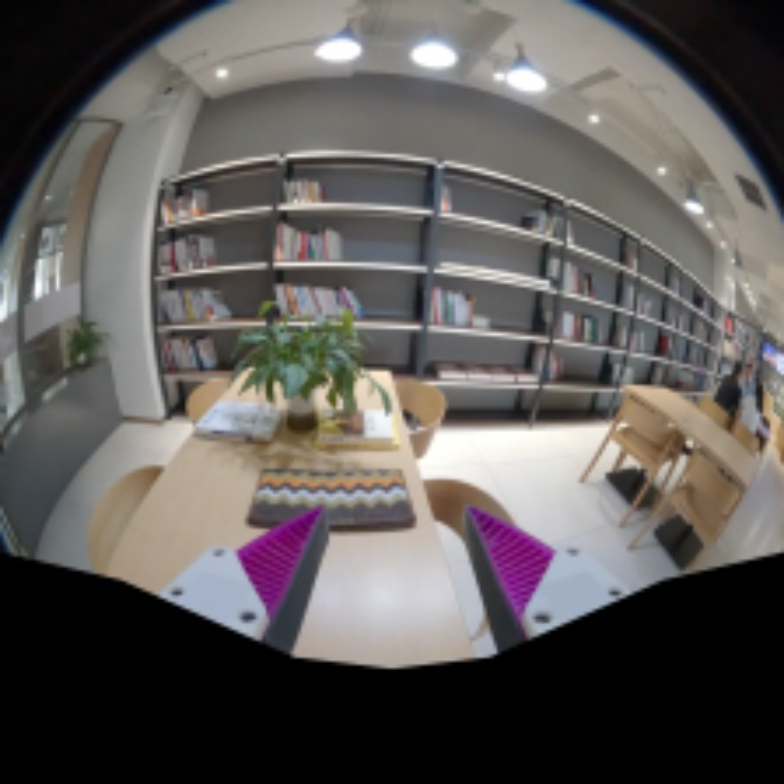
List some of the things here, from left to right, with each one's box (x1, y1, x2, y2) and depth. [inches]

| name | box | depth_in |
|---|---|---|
| wooden table | [108, 371, 472, 665] | 16.6 |
| metal bookshelf | [150, 150, 738, 424] | 93.5 |
| wooden chair | [186, 378, 231, 424] | 42.3 |
| book | [196, 399, 280, 441] | 32.8 |
| book | [248, 469, 416, 532] | 24.6 |
| book | [315, 410, 399, 448] | 33.4 |
| wooden chair | [396, 378, 448, 458] | 52.9 |
| wooden chair | [424, 480, 511, 640] | 30.1 |

